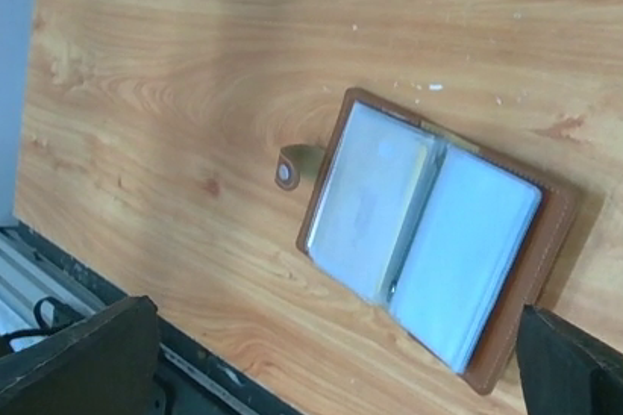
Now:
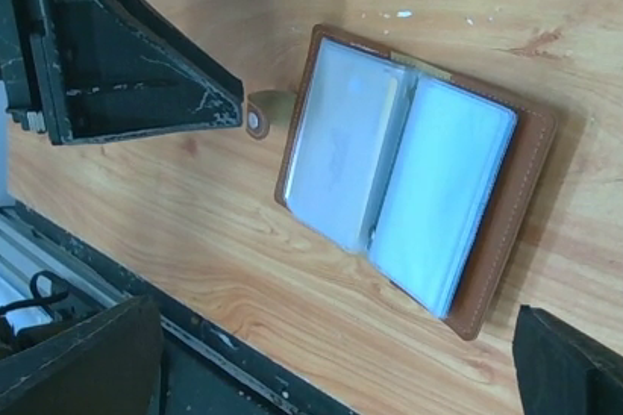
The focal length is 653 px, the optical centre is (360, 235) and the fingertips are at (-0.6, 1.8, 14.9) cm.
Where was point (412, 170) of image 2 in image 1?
[436, 232]
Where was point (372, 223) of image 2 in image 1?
[393, 277]
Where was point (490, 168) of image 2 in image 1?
[514, 239]
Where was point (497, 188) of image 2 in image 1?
[519, 257]
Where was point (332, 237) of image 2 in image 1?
[353, 287]
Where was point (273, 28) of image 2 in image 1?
[306, 85]
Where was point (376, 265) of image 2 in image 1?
[395, 318]
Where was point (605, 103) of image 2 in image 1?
[622, 187]
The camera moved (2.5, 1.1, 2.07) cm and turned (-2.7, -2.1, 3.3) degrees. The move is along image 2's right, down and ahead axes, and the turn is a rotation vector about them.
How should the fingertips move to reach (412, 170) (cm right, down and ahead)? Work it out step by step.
In image 1: (436, 232)
Lens distortion: small
With the camera's turn undone = (436, 232) rotated by (2.7, 2.1, -3.3) degrees = (459, 196)
Disparity in x = 459 - 412 = 47 px
Pixels from centre = 459 - 360 = 99 px
Depth = (focal length × move right - pixels from centre × move ahead) / disparity = (653 × 2.5 - 99 × 2.07) / 47 = (1632.5 - 204.93) / 47 = 1427.57 / 47 = 30.4 cm
Right of the camera = (x - centre x) × depth / focal length = (412 - 360) × 30.4 / 653 = 2.4 cm
Down from the camera = (y - centre y) × depth / focal length = (170 - 235) × 30.4 / 653 = -3.0 cm
Offset = (right, down, depth) - fingertips = (2.4, -3.0, 30.4) - (-0.6, 1.8, 14.9) = (3.0, -4.8, 15.5) cm
If I closed now, would that point be between the fingertips? no
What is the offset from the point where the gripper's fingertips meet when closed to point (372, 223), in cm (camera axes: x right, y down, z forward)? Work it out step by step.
In image 1: (393, 277)
Lens distortion: small
With the camera's turn undone = (393, 277) rotated by (2.7, 2.1, -3.3) degrees = (418, 244)
Disparity in x = 418 - 372 = 46 px
Pixels from centre = 418 - 360 = 58 px
Depth = (focal length × move right - pixels from centre × move ahead) / disparity = (653 × 2.5 - 58 × 2.07) / 46 = (1632.5 - 120.06) / 46 = 1512.44 / 46 = 32.9 cm
Right of the camera = (x - centre x) × depth / focal length = (372 - 360) × 32.9 / 653 = 0.6 cm
Down from the camera = (y - centre y) × depth / focal length = (223 - 235) × 32.9 / 653 = -0.6 cm
Offset = (right, down, depth) - fingertips = (0.6, -0.6, 32.9) - (-0.6, 1.8, 14.9) = (1.2, -2.4, 18.0) cm
If I closed now, would that point be between the fingertips? no
